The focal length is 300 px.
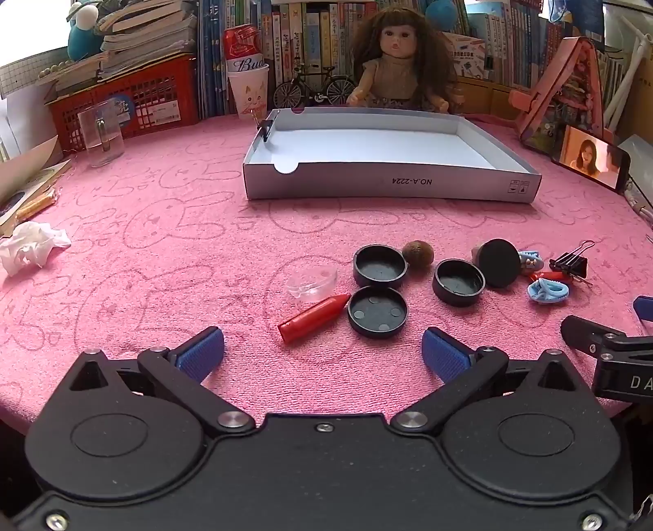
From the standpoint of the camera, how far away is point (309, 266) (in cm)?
20.0

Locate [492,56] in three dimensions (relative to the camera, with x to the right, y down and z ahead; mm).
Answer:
(375, -448, 493)

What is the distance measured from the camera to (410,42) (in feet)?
1.352

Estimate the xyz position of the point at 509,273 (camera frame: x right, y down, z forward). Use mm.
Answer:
(125, 10, 179)

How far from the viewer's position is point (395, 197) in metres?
0.268

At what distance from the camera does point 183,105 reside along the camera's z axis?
1.639ft

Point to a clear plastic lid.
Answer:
(312, 283)

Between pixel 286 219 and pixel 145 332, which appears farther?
pixel 286 219

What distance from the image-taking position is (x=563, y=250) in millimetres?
217

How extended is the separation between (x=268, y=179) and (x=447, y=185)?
0.162 m

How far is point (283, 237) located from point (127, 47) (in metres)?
0.552

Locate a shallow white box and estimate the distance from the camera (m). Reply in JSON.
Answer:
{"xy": [388, 186], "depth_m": 0.261}

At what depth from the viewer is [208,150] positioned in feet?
1.256

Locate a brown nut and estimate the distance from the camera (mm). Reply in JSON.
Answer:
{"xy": [417, 253], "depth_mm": 188}

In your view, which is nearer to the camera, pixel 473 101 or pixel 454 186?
pixel 454 186

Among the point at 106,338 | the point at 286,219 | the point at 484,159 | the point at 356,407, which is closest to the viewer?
the point at 356,407

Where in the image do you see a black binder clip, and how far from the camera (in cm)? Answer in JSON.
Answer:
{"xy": [569, 262], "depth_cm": 17.7}

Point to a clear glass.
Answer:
[100,137]

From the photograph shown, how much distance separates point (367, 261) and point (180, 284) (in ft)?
0.411

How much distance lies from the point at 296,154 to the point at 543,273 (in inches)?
11.16

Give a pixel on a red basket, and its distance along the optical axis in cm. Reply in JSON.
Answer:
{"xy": [127, 104], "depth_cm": 47.6}

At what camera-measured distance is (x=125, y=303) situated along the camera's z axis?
0.563ft

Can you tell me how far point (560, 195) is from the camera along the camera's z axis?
303 millimetres
